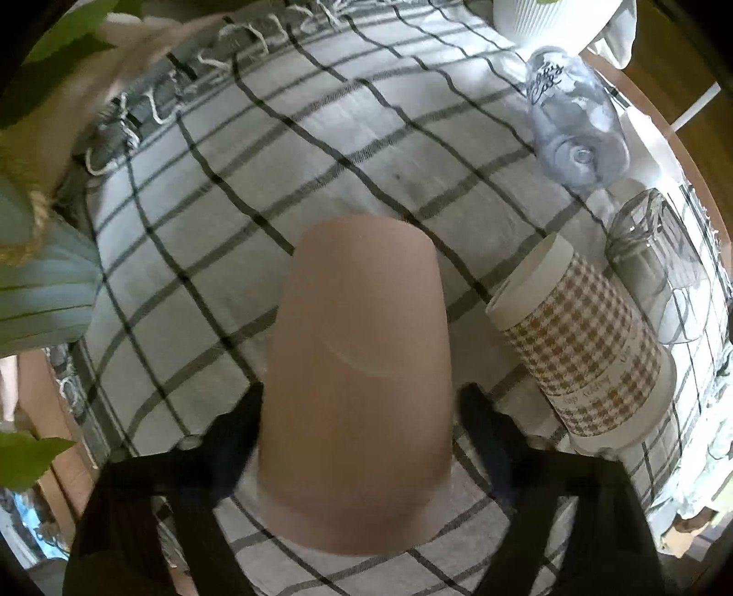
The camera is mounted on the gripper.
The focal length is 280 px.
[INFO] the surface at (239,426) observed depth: 7.7 centimetres
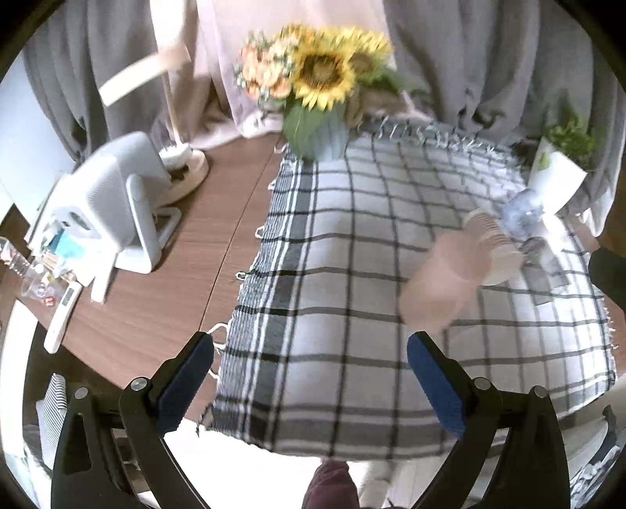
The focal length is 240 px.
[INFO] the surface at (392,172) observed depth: 41.8 centimetres
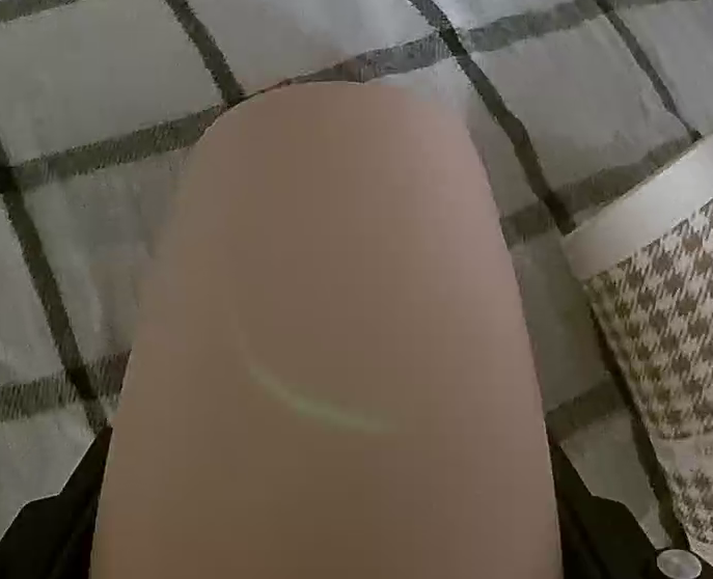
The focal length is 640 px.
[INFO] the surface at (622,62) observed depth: 16.0 centimetres
